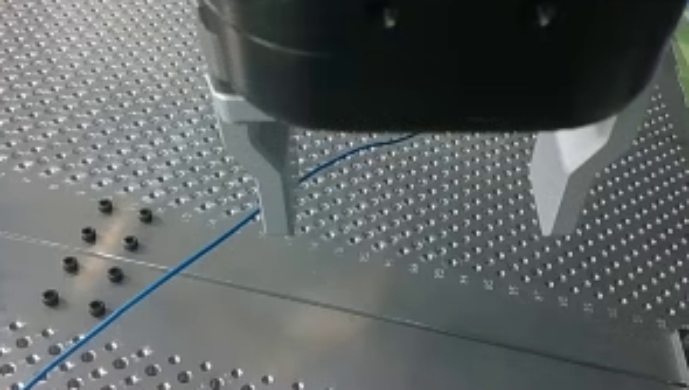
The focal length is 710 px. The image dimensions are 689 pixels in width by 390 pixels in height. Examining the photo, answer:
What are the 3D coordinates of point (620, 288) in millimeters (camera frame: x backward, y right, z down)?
(-572, 224, 76)

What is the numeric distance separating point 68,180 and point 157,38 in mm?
223

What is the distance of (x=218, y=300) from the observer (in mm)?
492

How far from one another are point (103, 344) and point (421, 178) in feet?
0.996

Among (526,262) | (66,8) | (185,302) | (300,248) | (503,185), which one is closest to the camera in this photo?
(185,302)

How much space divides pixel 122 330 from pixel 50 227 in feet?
0.345

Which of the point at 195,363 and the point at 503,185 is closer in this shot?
the point at 195,363

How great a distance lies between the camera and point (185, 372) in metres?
0.448

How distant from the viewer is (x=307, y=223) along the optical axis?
56.2 centimetres

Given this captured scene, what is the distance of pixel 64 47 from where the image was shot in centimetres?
67.2

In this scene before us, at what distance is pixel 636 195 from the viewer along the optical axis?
669mm

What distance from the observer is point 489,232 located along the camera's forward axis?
1.949ft

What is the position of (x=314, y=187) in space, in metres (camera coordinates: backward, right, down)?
(-0.593, -0.025, -0.006)

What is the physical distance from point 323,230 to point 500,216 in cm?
16.1

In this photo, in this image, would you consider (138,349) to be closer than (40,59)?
Yes

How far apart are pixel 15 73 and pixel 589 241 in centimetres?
52.1

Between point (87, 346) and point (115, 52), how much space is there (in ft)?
1.100

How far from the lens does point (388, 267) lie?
54.3 cm

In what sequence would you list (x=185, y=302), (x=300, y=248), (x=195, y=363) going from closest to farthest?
(x=195, y=363), (x=185, y=302), (x=300, y=248)

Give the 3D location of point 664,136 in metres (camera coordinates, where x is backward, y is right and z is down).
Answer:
(-0.756, 0.344, -0.063)

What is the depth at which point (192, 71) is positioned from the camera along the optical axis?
68.3 cm

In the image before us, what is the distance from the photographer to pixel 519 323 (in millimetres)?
526

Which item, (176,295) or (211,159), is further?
(211,159)
